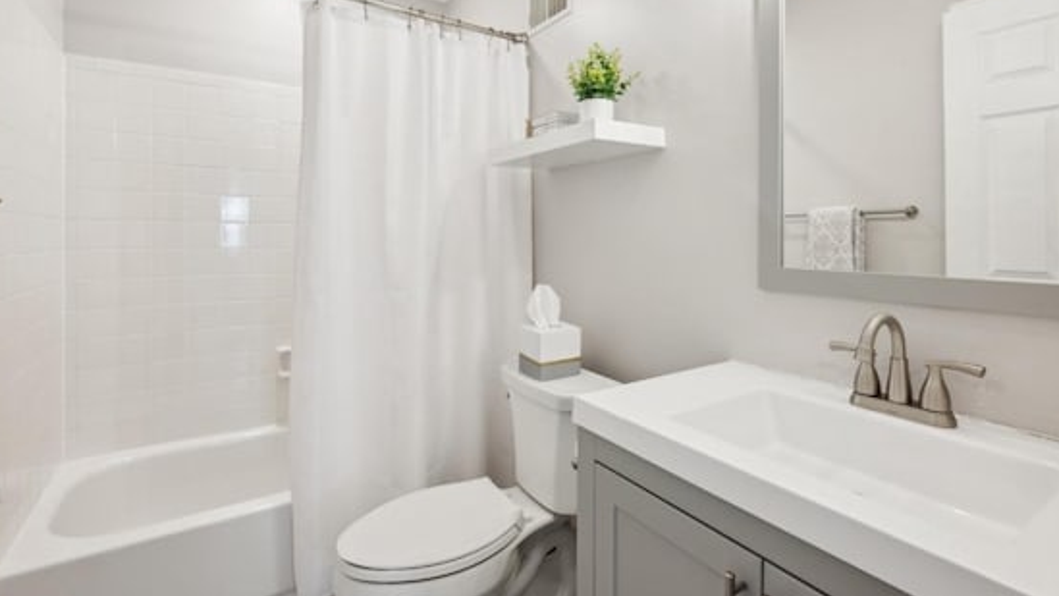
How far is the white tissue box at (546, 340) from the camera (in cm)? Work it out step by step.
Edges: (518, 345), (581, 341)
Real size ≈ 19.3 cm
Apparent size = √((581 - 518)² + (345 - 341)²) = 63 px
Focal length ≈ 510 px
Distance = focal length · real size / apparent size = 510 · 19.3 / 63 = 156.2 cm
